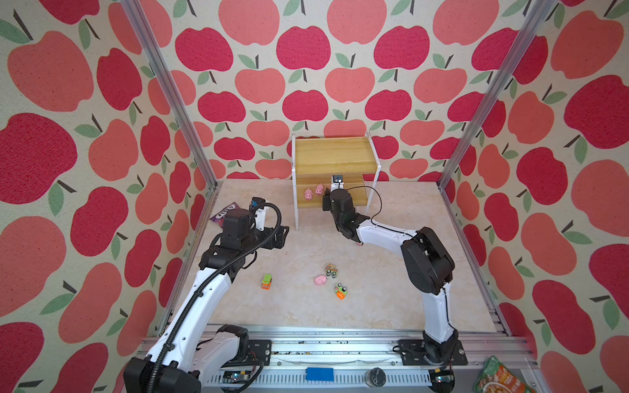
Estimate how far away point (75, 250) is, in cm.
55.1
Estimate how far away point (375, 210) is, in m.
1.127
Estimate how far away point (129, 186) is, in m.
0.708
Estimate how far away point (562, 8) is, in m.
0.661
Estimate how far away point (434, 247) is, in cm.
55.8
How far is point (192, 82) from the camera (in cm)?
88.8
